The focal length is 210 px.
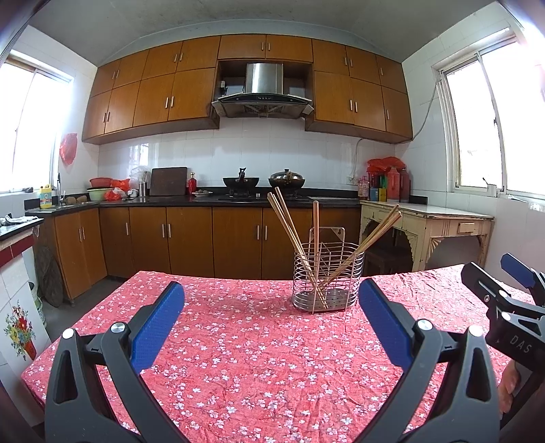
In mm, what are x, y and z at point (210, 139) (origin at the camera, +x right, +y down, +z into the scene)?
(-622, -827, 1958)

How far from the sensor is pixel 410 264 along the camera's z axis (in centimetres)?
120.7

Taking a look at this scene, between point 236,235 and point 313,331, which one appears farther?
point 236,235

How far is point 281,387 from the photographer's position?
0.212 meters

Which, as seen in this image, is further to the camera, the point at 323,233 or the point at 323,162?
the point at 323,162

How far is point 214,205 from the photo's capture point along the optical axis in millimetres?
1503

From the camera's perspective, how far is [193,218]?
1505 mm

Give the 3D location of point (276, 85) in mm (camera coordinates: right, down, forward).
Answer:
(40, -1241, 1624)

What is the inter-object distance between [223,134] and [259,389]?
211.9 centimetres

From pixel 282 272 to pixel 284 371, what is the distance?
1400mm

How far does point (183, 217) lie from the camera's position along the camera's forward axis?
1.498m

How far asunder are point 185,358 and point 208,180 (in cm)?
193.9

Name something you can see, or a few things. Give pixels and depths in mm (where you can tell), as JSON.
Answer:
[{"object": "cutting board", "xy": [169, 181], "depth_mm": 1920}, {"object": "red floral tablecloth", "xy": [238, 358], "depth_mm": 267}, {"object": "stove", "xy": [243, 197]}, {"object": "metal wire utensil holder", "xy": [324, 274]}]

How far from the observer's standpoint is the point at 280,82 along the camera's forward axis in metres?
1.632

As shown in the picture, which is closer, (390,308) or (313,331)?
(390,308)

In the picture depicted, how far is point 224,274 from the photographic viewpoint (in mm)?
1601

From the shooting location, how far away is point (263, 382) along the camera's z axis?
0.221 meters

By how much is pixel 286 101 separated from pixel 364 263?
144.7cm
